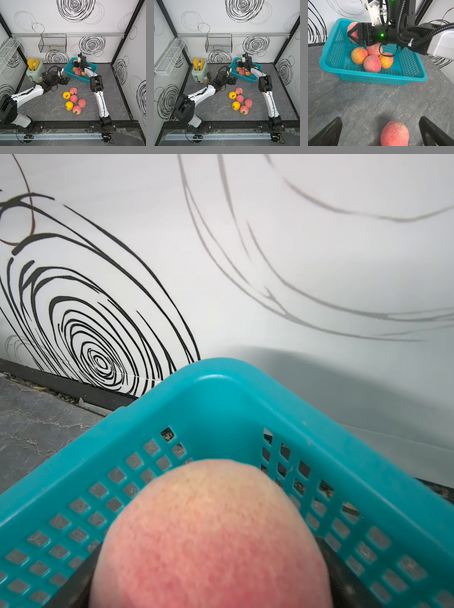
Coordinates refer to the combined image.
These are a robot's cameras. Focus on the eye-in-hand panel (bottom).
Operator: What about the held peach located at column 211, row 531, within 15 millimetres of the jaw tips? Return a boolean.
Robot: false
